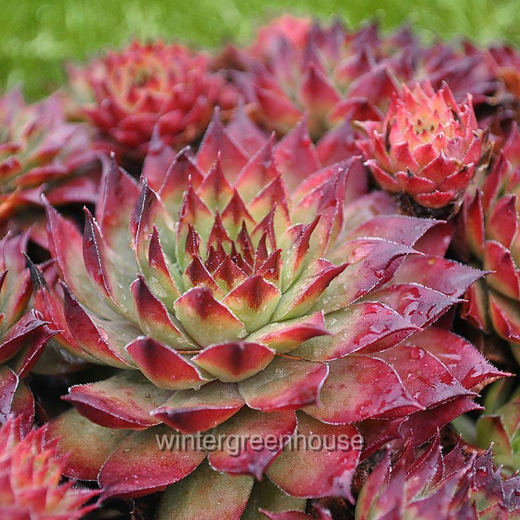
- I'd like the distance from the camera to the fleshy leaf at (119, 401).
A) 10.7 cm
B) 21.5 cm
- B) 21.5 cm
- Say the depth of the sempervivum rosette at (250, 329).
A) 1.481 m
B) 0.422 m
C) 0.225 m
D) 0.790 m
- C) 0.225 m
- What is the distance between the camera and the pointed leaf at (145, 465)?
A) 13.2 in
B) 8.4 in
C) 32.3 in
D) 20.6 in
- B) 8.4 in
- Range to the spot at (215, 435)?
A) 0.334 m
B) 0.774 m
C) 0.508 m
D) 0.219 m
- D) 0.219 m
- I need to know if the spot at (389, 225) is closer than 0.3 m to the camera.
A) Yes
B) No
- A) Yes
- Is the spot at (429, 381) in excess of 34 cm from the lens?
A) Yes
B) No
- B) No
